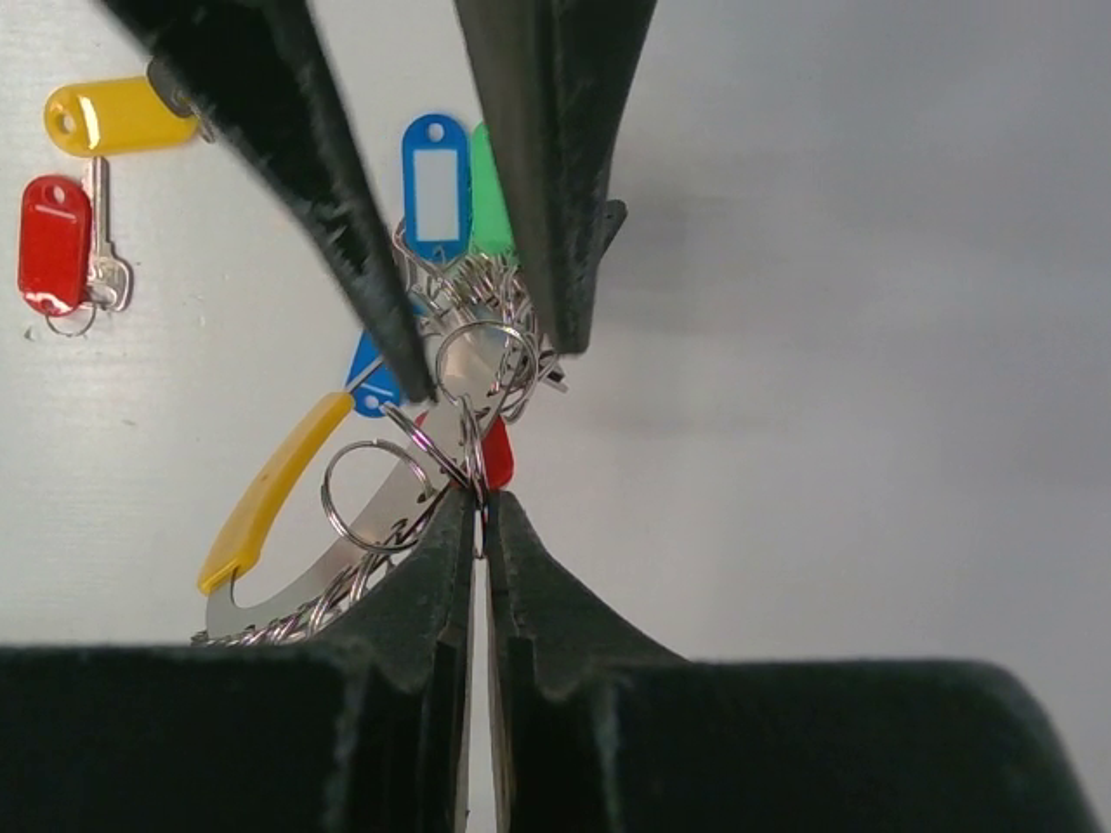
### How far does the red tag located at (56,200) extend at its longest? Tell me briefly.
Looks like 4.8 cm.

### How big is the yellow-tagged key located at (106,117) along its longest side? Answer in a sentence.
It's about 4.1 cm long.

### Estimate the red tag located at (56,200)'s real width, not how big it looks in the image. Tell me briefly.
About 2.3 cm.

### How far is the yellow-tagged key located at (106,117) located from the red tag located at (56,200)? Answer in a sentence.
It's about 3.5 cm.

